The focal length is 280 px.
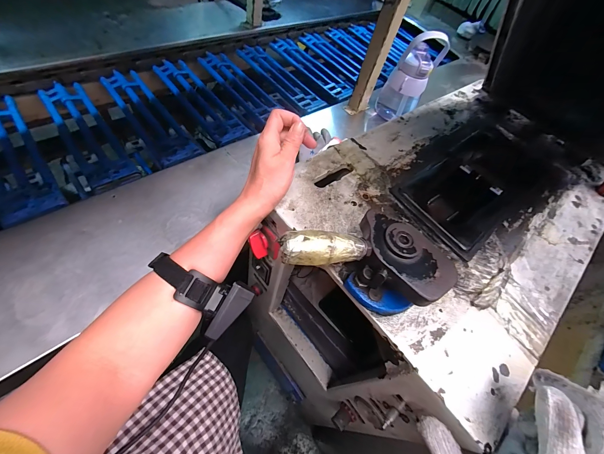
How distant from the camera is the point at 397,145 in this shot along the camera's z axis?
0.51m

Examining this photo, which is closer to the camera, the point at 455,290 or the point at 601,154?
the point at 455,290

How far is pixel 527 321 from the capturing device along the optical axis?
13.78 inches

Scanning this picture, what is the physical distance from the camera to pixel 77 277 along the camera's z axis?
1.412ft

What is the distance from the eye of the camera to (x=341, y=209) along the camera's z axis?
1.296 ft

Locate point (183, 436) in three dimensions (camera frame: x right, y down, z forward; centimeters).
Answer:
(-18.5, 32.7, 43.1)

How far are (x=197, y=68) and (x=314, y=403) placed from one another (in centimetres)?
110.3

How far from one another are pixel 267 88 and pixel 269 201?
3.138ft

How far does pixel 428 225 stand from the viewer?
40.3 centimetres

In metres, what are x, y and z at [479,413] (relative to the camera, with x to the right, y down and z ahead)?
(0.181, 0.190, 0.281)

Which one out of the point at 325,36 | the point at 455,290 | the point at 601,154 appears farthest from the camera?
the point at 325,36

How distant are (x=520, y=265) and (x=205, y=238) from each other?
17.34 inches

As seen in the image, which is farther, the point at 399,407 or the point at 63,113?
the point at 63,113

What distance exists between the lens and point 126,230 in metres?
0.49

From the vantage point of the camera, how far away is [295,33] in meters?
1.08

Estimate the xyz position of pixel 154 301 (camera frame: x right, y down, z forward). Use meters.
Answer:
(-0.152, 0.076, 0.284)

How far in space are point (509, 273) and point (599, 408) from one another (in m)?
0.19

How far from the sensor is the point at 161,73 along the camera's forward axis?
2.618 ft

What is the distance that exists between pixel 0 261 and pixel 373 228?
1.814 feet

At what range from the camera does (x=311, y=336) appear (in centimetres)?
63.2

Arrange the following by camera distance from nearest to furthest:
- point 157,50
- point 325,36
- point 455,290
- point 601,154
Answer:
point 455,290 → point 601,154 → point 157,50 → point 325,36

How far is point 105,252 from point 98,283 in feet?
0.17
